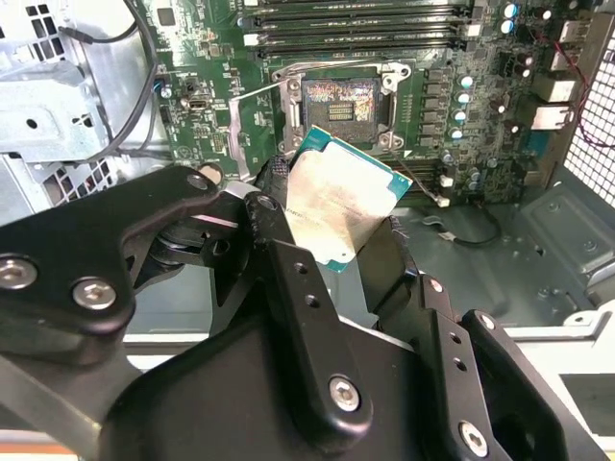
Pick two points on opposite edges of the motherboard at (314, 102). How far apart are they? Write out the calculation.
Physical size ≈ 30.2 cm
Endpoints: (160, 102), (572, 102)
Apparent size = 572 - 160 = 412 px
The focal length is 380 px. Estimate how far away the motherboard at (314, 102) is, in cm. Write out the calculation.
Distance = focal length * physical size / apparent size = 380 * 30.2 / 412 = 27.9 cm
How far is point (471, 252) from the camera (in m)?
0.299
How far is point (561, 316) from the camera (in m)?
0.226
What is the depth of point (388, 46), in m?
0.269
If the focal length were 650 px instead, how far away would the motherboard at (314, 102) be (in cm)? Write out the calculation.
Distance = focal length * physical size / apparent size = 650 * 30.2 / 412 = 47.6 cm
